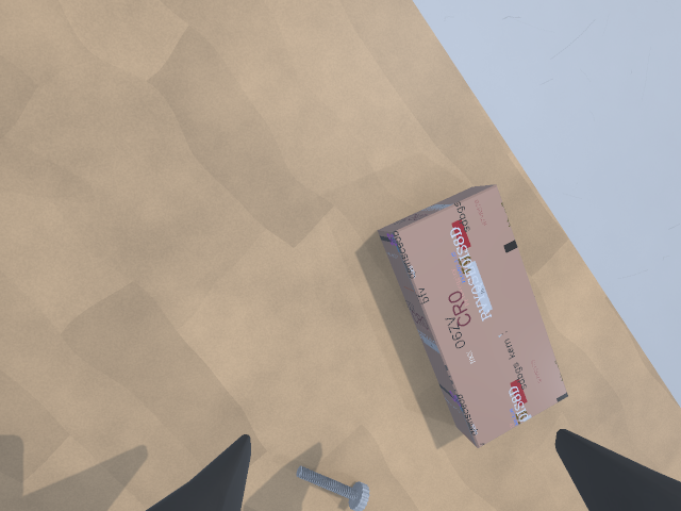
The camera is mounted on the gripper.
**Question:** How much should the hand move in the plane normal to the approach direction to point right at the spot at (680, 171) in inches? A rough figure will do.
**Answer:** right by 7 in; up by 2 in

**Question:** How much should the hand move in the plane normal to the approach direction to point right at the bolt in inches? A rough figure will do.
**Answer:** left by 1 in; down by 3 in

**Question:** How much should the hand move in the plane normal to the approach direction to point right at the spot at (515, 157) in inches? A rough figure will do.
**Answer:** right by 3 in; up by 3 in

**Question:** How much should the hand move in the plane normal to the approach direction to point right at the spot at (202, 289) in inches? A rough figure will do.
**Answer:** left by 3 in; up by 1 in

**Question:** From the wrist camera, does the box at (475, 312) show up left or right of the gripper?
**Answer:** right

